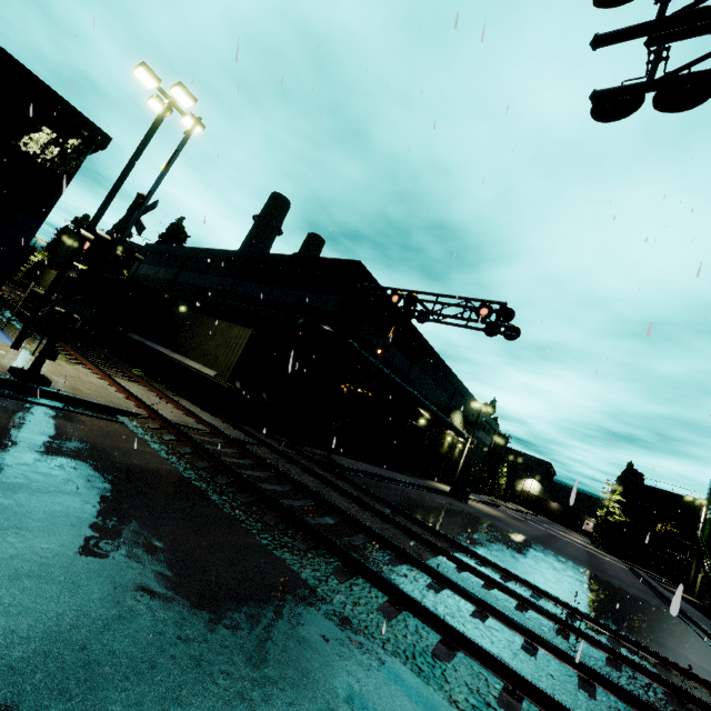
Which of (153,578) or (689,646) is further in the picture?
(689,646)

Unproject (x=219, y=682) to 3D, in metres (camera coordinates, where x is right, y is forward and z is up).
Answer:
(-1.10, 2.88, -2.65)

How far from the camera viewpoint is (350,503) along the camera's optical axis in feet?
32.2

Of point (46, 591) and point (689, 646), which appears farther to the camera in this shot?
point (689, 646)

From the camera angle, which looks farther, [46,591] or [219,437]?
[219,437]

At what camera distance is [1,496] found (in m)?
4.02

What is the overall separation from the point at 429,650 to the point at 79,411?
8.56m

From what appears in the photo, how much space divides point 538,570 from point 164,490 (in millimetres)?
14823

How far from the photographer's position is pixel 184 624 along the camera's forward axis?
3.32m

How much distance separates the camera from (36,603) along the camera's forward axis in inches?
112

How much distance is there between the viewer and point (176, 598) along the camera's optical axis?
3.62m

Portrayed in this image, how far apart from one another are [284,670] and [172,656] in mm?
1034

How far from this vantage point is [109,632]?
2891mm

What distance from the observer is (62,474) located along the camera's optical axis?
16.8 feet

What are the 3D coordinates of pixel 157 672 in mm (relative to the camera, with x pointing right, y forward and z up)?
(-1521, 2727, -2433)

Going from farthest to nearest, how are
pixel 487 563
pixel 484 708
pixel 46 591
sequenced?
pixel 487 563, pixel 484 708, pixel 46 591

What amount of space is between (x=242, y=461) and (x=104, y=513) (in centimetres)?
524

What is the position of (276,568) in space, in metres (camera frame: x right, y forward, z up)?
(-1.15, 5.14, -3.08)

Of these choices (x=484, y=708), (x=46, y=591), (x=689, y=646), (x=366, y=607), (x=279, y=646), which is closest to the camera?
(x=46, y=591)

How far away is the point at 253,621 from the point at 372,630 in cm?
162

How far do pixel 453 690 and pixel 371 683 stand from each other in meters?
1.05

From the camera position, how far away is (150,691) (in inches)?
101

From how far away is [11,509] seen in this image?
152 inches
